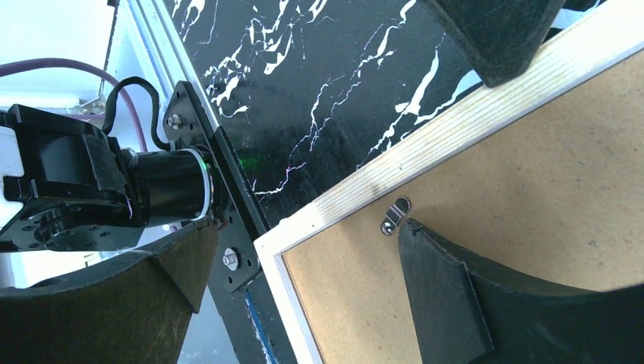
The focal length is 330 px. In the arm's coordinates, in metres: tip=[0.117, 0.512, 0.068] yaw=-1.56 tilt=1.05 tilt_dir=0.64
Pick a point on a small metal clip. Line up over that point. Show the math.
Small metal clip: at (396, 216)
Where the gripper would land: (344, 216)
Gap right in the image ≈ 0.025 m
Gap up in the image ≈ 0.002 m
Image right, in the arm's axes = (cos(yaw), sin(yaw)) = (cos(-1.56), sin(-1.56)) = (0.011, -1.000)
Image up, in the arm's axes = (-sin(yaw), cos(yaw)) = (1.000, 0.011)
Move = gap right × image right + gap up × image up = 0.025 × (0.011, -1.000) + 0.002 × (1.000, 0.011) = (0.002, -0.025) m
Target = tip + move = (0.117, 0.512) + (0.002, -0.025) = (0.119, 0.487) m
Distance to move = √(0.002² + (-0.025)²) = 0.025 m
Lined up already (within 0.02 m)? 0.025 ≥ 0.02, so no
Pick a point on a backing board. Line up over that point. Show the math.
Backing board: at (531, 174)
Where the gripper would land: (344, 216)
Gap right in the image ≈ 0.080 m
Gap up in the image ≈ 0.023 m
Image right, in the arm's axes = (cos(yaw), sin(yaw)) = (cos(-1.56), sin(-1.56)) = (0.011, -1.000)
Image up, in the arm's axes = (-sin(yaw), cos(yaw)) = (1.000, 0.011)
Move = gap right × image right + gap up × image up = 0.080 × (0.011, -1.000) + 0.023 × (1.000, 0.011) = (0.024, -0.080) m
Target = tip + move = (0.117, 0.512) + (0.024, -0.080) = (0.141, 0.432) m
Distance to move = √(0.024² + (-0.080)²) = 0.084 m
Lined up already (within 0.02 m)? 0.084 ≥ 0.02, so no
